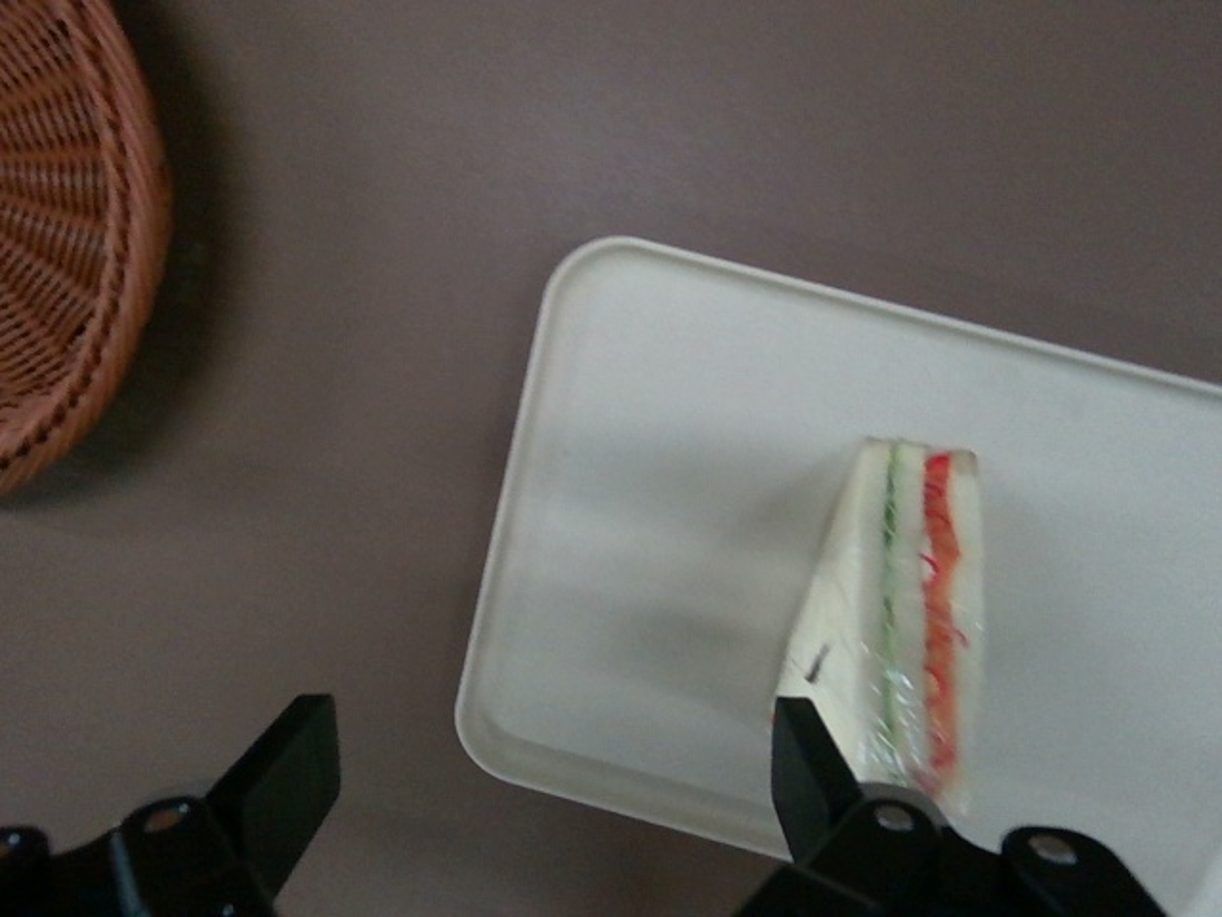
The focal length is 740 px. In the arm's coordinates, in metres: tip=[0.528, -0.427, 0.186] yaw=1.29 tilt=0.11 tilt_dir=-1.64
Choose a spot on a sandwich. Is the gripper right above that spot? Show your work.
Sandwich: pixel (898, 612)
Spot straight below the gripper: (630, 507)
Offset right in the image: about 0.099 m
Offset up in the image: about -0.015 m
Image right, in the arm's axes = (cos(yaw), sin(yaw)) = (cos(1.29), sin(1.29)) = (0.277, 0.961)
Image up, in the arm's axes = (-sin(yaw), cos(yaw)) = (-0.961, 0.277)
Move = offset right * image right + offset up * image up = 0.099 * (0.277, 0.961) + (-0.015) * (-0.961, 0.277) = (0.042, 0.091) m
Goal = tip + move = (0.528, -0.427) + (0.042, 0.091) = (0.570, -0.336) m
Length of the move = sqrt(0.042^2 + 0.091^2) = 0.100 m
Lined up (within 0.02 m)? 0.100 >= 0.02, so no
